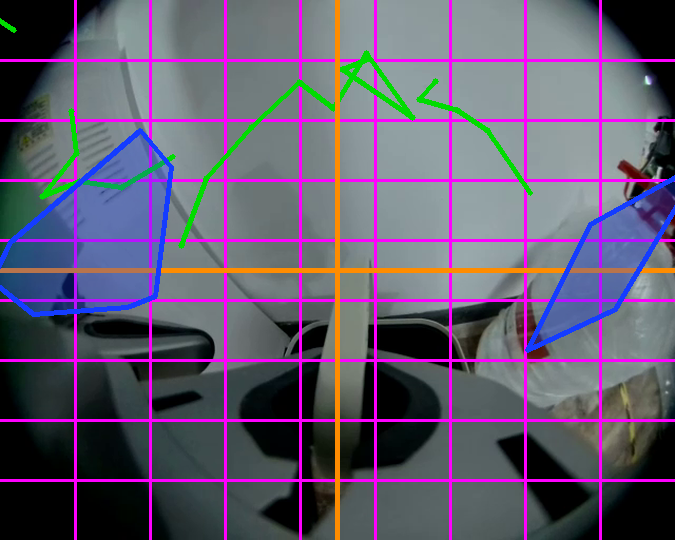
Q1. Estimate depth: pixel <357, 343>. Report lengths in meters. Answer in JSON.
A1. {"result_m": 0.081}

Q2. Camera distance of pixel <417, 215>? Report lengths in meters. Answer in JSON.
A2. {"result_m": 0.201}

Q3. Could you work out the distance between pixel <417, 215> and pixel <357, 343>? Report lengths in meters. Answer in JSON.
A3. {"result_m": 0.191}

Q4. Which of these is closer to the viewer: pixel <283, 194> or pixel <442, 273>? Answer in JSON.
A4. {"result": "pixel <283, 194>"}

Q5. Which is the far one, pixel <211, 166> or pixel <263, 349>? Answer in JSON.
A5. {"result": "pixel <263, 349>"}

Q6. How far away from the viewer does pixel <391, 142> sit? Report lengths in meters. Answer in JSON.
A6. {"result_m": 0.140}

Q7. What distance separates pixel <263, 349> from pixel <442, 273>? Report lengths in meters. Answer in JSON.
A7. {"result_m": 0.471}

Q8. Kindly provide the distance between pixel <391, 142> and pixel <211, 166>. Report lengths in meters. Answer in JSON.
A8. {"result_m": 0.226}

